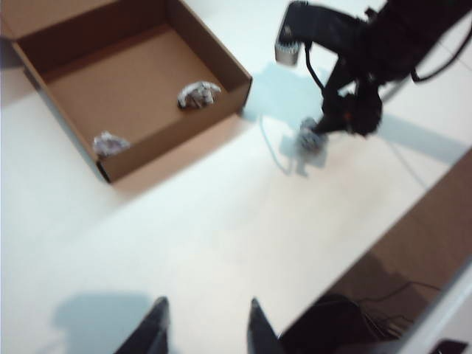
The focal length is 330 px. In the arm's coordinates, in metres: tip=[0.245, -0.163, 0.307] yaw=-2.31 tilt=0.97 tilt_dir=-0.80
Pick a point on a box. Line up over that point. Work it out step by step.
Box: at (113, 63)
Where the gripper would land: (203, 335)
Gap right in the picture ≈ -0.145 m
Gap up in the picture ≈ 0.330 m
Picture right, in the arm's axes = (cos(yaw), sin(yaw)) = (cos(-2.31), sin(-2.31)) = (-0.674, -0.739)
Picture up, in the arm's axes = (-sin(yaw), cos(yaw)) = (0.739, -0.674)
Move = gap right · picture right + gap up · picture up = -0.145 · (-0.674, -0.739) + 0.330 · (0.739, -0.674) = (0.342, -0.115) m
Target = tip + move = (0.245, -0.163) + (0.342, -0.115) = (0.587, -0.278) m
Distance to move = √(0.342² + (-0.115)²) = 0.361 m
Lined up before moving (within 0.02 m)? 0.361 ≥ 0.02, so no
